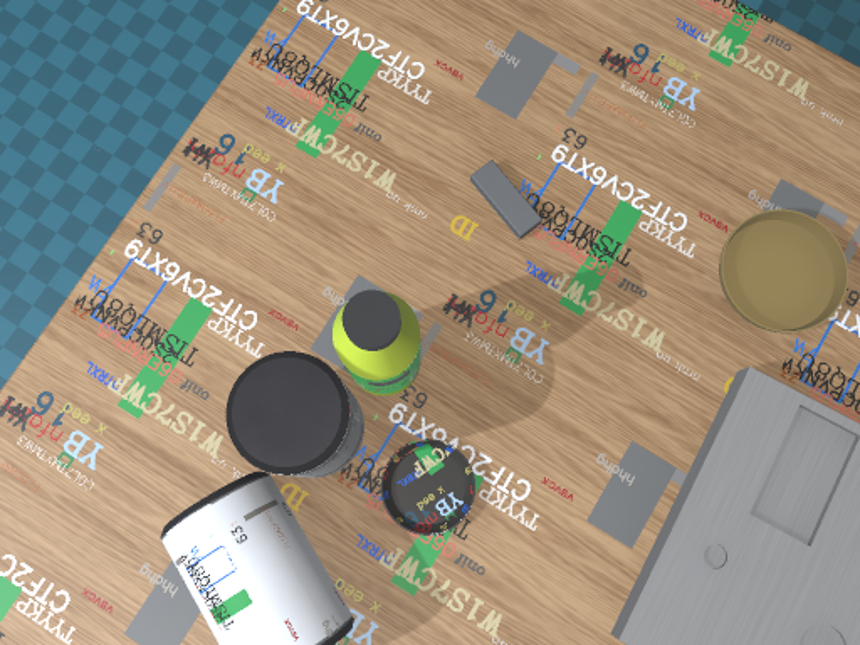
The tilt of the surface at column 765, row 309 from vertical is 90°.
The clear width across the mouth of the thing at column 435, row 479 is 59 mm.
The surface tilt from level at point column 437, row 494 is 0°.
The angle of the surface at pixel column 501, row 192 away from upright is 89°.
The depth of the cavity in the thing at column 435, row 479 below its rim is 8 mm.
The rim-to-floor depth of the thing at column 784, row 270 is 12 mm.
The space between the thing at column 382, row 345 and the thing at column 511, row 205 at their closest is 100 mm.
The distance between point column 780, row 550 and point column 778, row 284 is 177 mm.
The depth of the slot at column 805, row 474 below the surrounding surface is 6 mm.
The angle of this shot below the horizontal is 79°.
